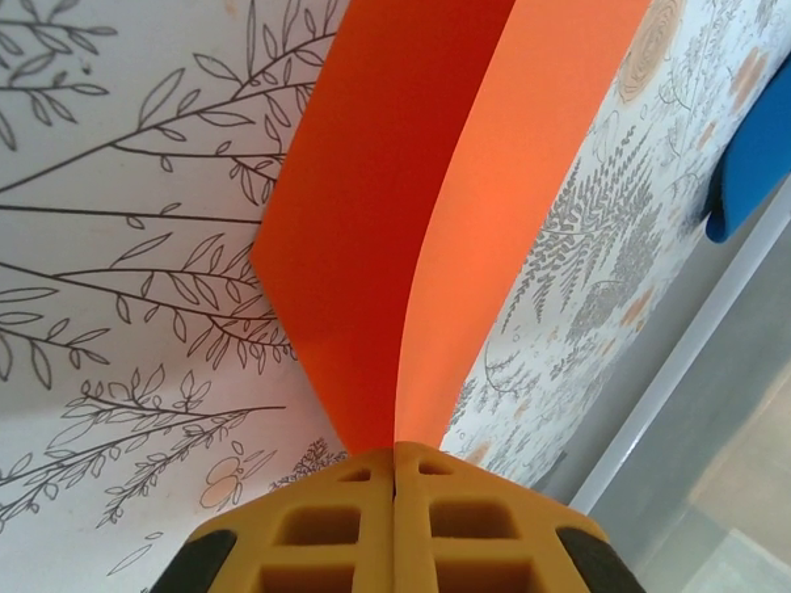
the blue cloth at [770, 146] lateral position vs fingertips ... Right 28.9 centimetres
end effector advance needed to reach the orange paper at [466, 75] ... 0.8 centimetres
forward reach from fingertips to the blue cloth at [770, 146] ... 32.9 centimetres
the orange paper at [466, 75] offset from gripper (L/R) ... Right 1.0 centimetres
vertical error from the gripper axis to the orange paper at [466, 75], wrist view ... Up 6.6 centimetres
